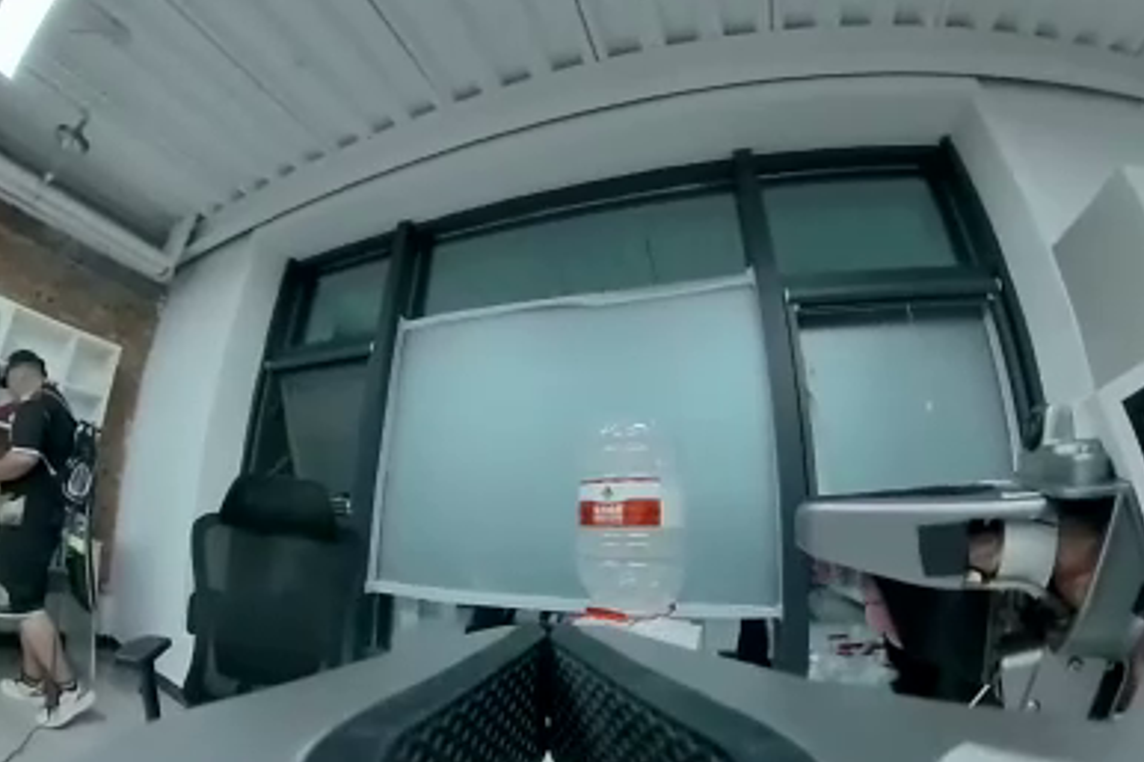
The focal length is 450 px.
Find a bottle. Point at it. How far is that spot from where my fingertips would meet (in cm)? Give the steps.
Where the fingertips would meet: at (568, 618), depth ≈ 11.0 cm
Bottle: at (629, 544), depth ≈ 87.0 cm
Ahead = object depth − fingertip depth = 87.0 − 11.0 = 76.0 cm
Right of the fingertips ≈ 17.7 cm
Down from the fingertips ≈ 21.1 cm
Straight-line distance = √(ahead² + right² + down²) = √(76.0² + 17.7² + 21.1²) = 80.8 cm
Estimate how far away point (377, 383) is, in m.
1.971
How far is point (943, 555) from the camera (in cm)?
12.9
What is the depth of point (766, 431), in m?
1.440
